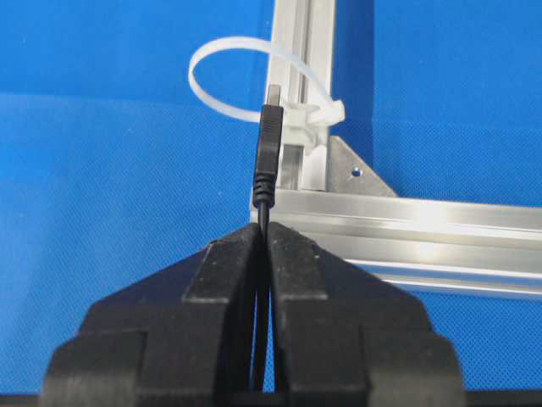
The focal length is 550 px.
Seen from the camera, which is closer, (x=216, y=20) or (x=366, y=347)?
(x=366, y=347)

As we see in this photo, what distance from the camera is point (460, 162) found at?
10.10 inches

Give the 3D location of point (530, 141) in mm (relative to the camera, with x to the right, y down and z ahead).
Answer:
(125, -33, 261)

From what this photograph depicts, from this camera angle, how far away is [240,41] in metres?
0.19

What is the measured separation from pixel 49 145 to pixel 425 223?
178 millimetres

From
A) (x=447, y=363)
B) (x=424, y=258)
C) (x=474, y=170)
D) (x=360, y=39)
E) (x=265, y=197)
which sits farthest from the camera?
(x=360, y=39)

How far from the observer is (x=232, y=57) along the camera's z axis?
28.6 cm

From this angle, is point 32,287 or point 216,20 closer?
point 32,287

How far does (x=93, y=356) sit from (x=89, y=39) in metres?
0.26

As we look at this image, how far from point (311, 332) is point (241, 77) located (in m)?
0.22

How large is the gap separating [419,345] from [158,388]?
3.3 cm

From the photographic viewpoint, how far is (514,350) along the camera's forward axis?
0.22 metres

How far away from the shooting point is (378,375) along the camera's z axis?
6.7 cm

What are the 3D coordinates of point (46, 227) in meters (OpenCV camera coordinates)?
(-0.099, 0.007, 0.245)

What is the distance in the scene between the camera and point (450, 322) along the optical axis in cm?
22.2

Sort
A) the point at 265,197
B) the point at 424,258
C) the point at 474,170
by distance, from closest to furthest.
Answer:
the point at 265,197 < the point at 424,258 < the point at 474,170

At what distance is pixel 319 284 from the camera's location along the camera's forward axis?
93mm

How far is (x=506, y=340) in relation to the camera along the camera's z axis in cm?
21.8

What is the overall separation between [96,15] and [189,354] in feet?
0.91

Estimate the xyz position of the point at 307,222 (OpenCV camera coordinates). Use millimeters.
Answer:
(16, 4, 215)

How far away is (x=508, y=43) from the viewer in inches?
11.33

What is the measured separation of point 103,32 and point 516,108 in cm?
21.7
